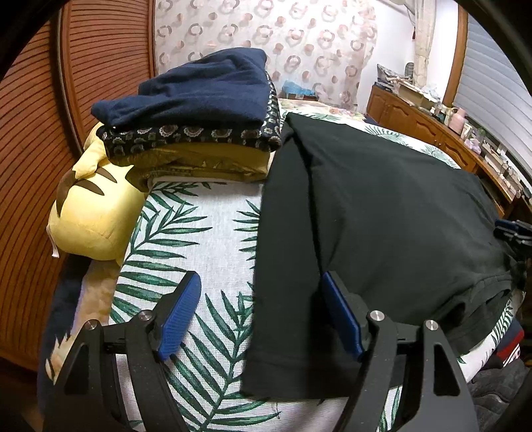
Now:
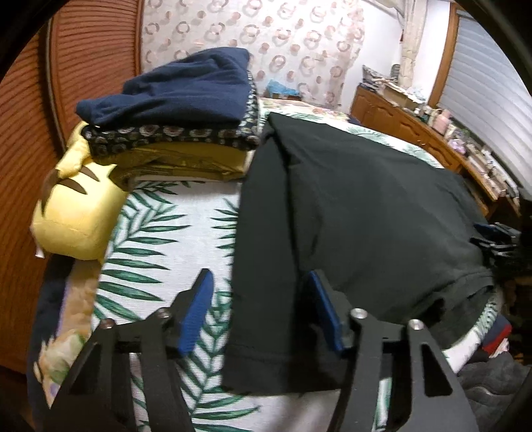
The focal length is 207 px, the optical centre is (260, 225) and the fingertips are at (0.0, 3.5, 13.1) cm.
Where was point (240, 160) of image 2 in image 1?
[262, 161]
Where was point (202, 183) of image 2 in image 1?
[223, 184]
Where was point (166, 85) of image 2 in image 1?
[183, 86]
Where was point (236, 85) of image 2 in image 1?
[253, 86]
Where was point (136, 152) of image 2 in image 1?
[154, 153]
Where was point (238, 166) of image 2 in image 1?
[260, 167]
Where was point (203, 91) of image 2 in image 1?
[220, 91]
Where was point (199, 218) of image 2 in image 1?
[220, 220]
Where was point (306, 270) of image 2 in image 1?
[323, 273]
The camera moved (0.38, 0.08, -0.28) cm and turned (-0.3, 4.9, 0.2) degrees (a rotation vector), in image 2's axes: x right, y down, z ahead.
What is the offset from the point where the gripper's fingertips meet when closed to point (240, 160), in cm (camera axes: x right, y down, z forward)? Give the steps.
Match in image 1: (262, 161)
Lens distortion: small
Without the rotation = (262, 161) rotated by (0.3, -4.9, -0.2) degrees = (244, 160)
Disparity in x = 244 - 240 = 4 px, too small to triangulate
Estimated depth ≈ 16.3 cm
Right of the camera ≈ -1.7 cm
Down from the camera ≈ -5.3 cm
From the fingertips = (right, down, depth) - fingertips = (-1.7, -5.3, 16.3) - (0.0, 3.5, 13.1) = (-1.7, -8.8, 3.2) cm
If I closed now, would that point be between the fingertips? no
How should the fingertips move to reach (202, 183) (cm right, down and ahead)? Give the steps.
Match in image 1: (223, 184)
Lens distortion: small
Without the rotation = (223, 184) rotated by (0.3, -4.9, -0.2) degrees = (204, 182)
Disparity in x = 204 - 202 = 2 px, too small to triangulate
Estimated depth ≈ 17.4 cm
Right of the camera ≈ -5.1 cm
Down from the camera ≈ -3.6 cm
From the fingertips = (right, down, depth) - fingertips = (-5.1, -3.6, 17.4) - (0.0, 3.5, 13.1) = (-5.1, -7.1, 4.3) cm
If I closed now, would that point be between the fingertips? no
